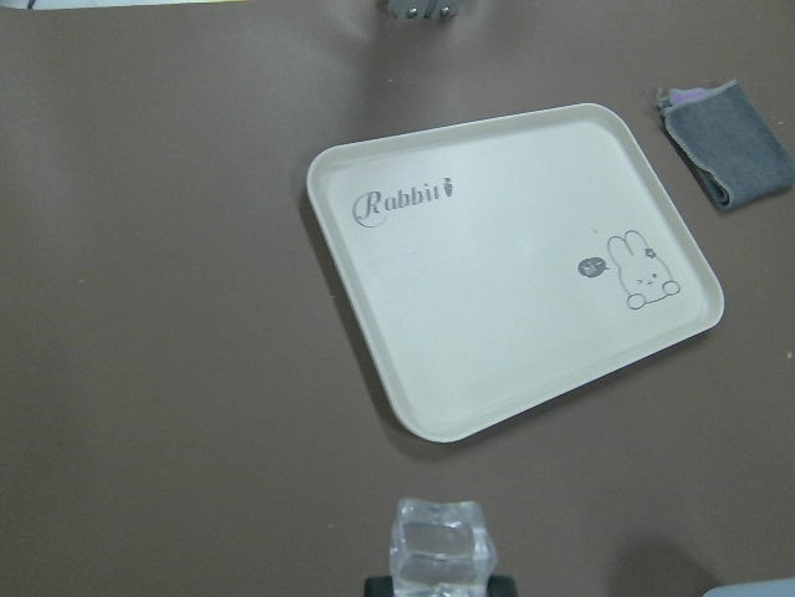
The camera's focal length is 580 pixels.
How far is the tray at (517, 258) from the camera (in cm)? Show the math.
Actual size ≈ 22.4 cm
Opposite edges: (467, 123), (573, 389)
Size in pixels = sqrt((573 - 467)^2 + (389 - 123)^2) = 286 px
Distance from the camera = focal length * actual size / size in pixels = 580 * 22.4 / 286 = 45.4 cm
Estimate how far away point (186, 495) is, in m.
0.311
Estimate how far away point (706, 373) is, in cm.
45.6
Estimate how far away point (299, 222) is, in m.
0.395
